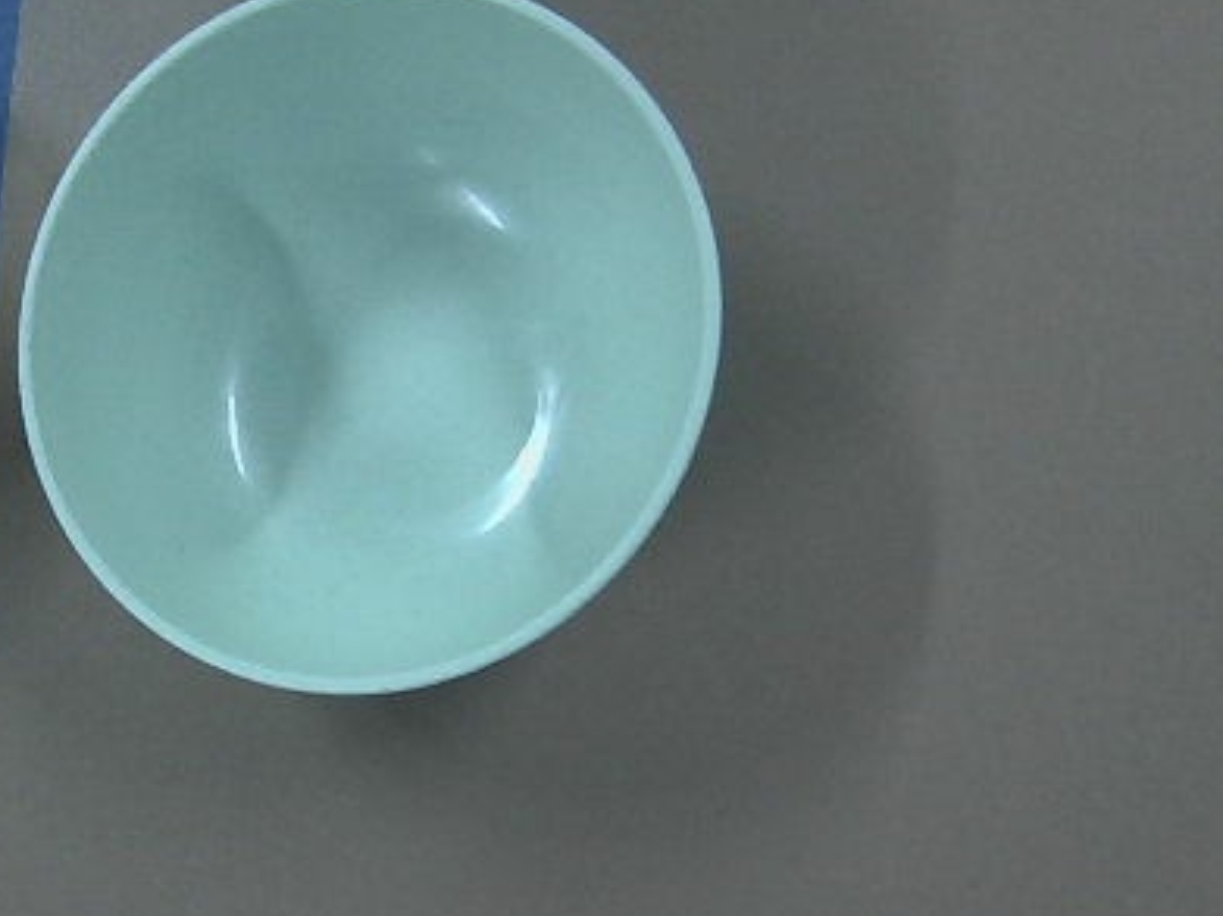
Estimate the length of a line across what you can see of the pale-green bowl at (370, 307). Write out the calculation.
True span ~ 13.4 cm
Opposite edges: (23, 332), (717, 332)
Apparent span = 717 - 23 = 694 px
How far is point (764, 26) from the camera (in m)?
0.310
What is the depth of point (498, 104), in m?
0.287
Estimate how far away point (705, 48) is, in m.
0.313
